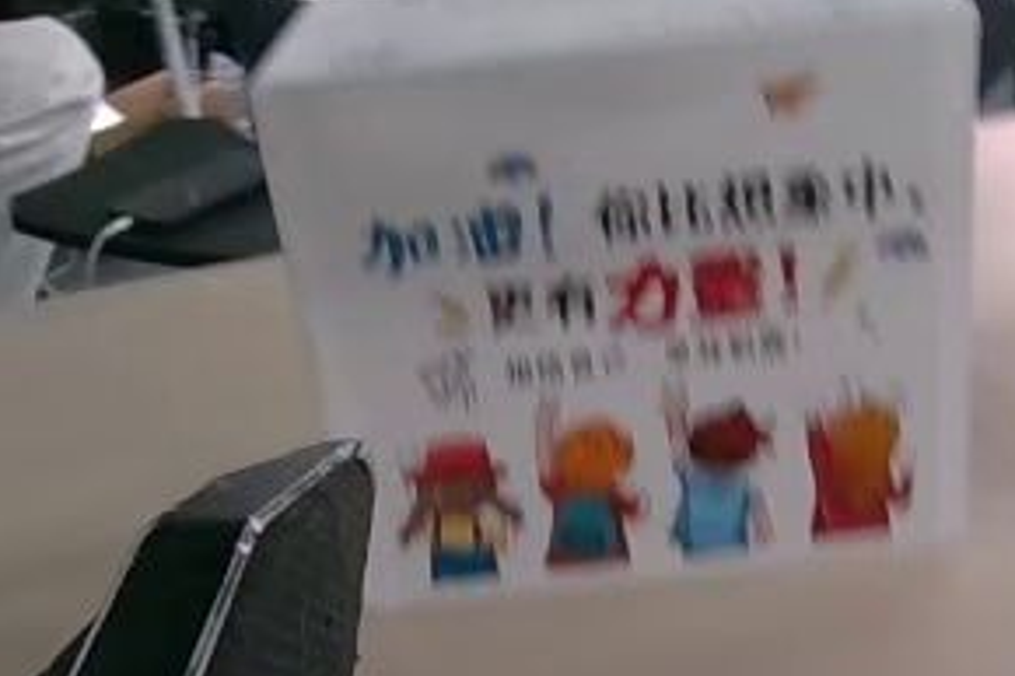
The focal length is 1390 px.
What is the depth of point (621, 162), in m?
0.310
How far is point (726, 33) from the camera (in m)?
0.301
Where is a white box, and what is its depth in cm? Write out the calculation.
Pixel: (631, 271)
Edges: (300, 299), (975, 228)
Size in pixels = √((975 − 300)² + (299 − 228)²) = 679 px
Actual size ≈ 15.6 cm
Distance from the camera = focal length × actual size ÷ size in pixels = 1390 × 15.6 ÷ 679 = 31.9 cm
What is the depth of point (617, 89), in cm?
30.5
